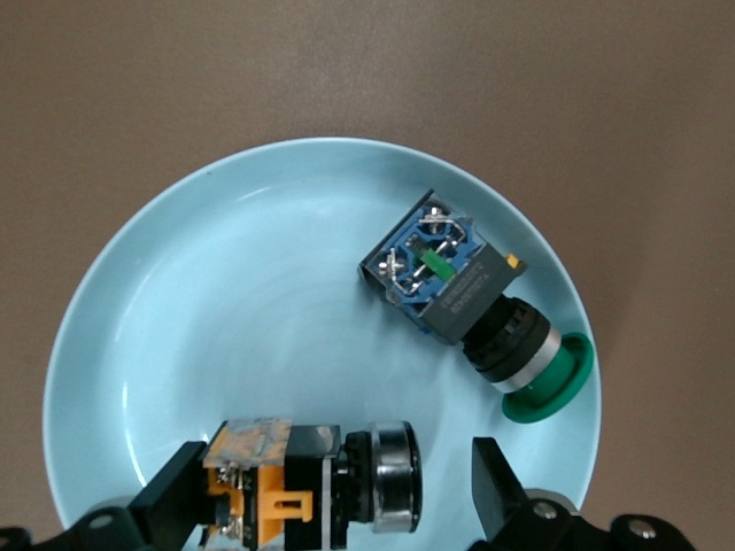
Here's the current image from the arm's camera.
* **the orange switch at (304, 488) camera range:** 12.9 centimetres
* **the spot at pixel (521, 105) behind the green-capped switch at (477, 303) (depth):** 3.3 centimetres
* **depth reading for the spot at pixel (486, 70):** 17.1 centimetres
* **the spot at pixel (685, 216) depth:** 17.9 centimetres
